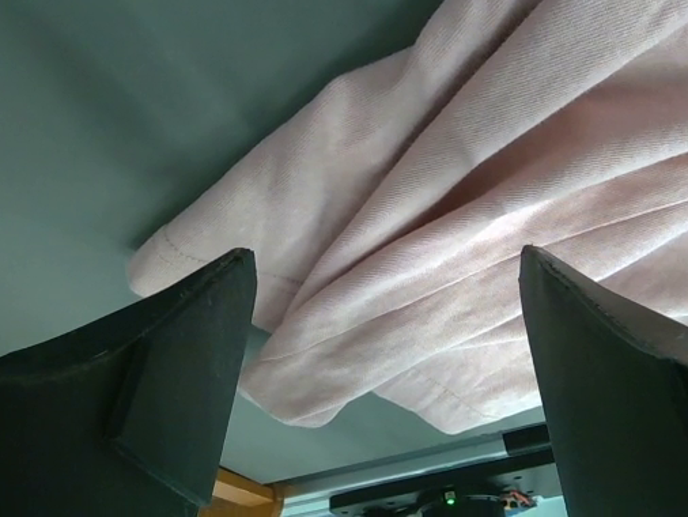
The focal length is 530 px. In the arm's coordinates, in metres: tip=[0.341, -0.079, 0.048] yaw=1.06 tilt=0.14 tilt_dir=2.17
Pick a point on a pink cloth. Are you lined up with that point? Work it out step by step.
Pink cloth: at (600, 102)
Spot straight below the gripper: (382, 219)
Offset right in the picture ≈ 0.059 m
Offset up in the picture ≈ 0.036 m
Picture right, in the arm's axes = (cos(yaw), sin(yaw)) = (cos(1.06), sin(1.06)) = (0.489, 0.872)
Picture up, in the arm's axes = (-sin(yaw), cos(yaw)) = (-0.872, 0.489)
Move = offset right × picture right + offset up × picture up = 0.059 × (0.489, 0.872) + 0.036 × (-0.872, 0.489) = (-0.003, 0.069) m
Goal = tip + move = (0.341, -0.079) + (-0.003, 0.069) = (0.338, -0.010) m
Length of the move = √((-0.003)² + 0.069²) = 0.069 m
Lined up (within 0.02 m)? 0.069 ≥ 0.02, so no
